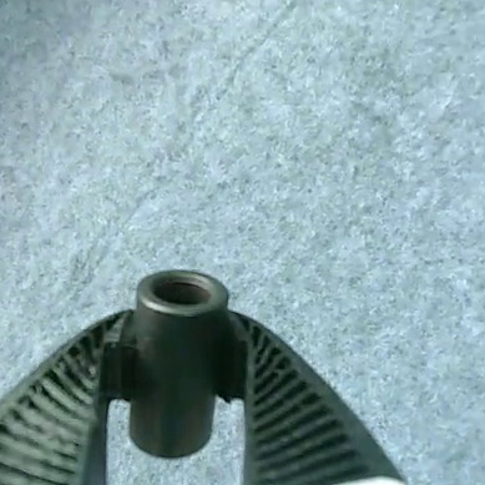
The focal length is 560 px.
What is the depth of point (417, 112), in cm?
22.5
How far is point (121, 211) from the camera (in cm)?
25.5
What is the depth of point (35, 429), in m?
0.088
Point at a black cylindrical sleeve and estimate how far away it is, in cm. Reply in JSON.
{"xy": [176, 360], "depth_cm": 11.1}
